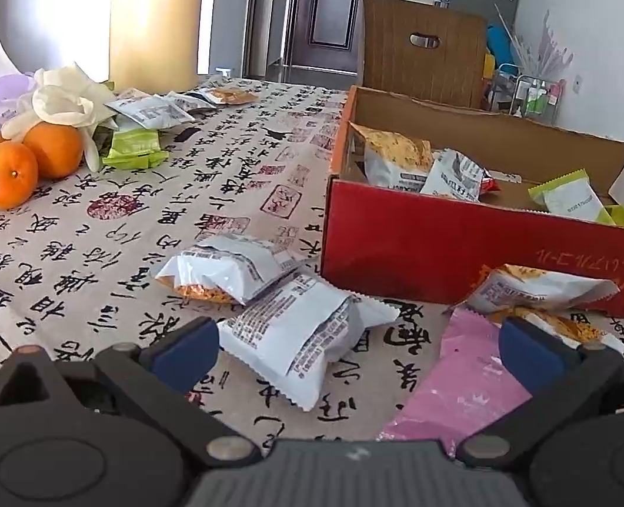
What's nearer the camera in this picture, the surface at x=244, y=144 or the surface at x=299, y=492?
the surface at x=299, y=492

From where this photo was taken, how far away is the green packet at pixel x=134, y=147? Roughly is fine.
36 centimetres

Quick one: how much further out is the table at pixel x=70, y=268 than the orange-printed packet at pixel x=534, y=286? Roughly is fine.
5 centimetres

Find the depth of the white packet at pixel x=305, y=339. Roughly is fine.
19 centimetres

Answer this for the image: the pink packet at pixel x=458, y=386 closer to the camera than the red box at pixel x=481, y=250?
yep

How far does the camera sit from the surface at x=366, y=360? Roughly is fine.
21 centimetres

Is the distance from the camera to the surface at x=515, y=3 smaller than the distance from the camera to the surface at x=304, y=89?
nope

